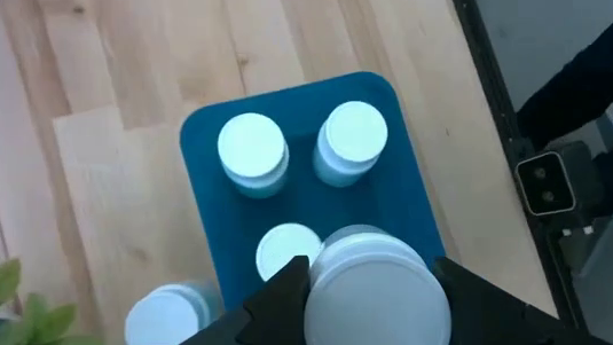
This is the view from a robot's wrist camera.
A hand reaching in from which edge of the photo is less likely to knock the plant, left or right? -> Right
Suppose each object is pasted where the other one was. Is the plant now to the right or left of the round cap @ column 251, row 142? -> Right
Starting a slow upward pan at the bottom of the picture, which would a viewer see before the other: the plant or the round cap @ column 251, row 142? -> The plant
If y coordinates were measured upward from the bottom edge of the photo, which of the round cap @ column 251, row 142 or the plant would have the smaller y? -> The plant
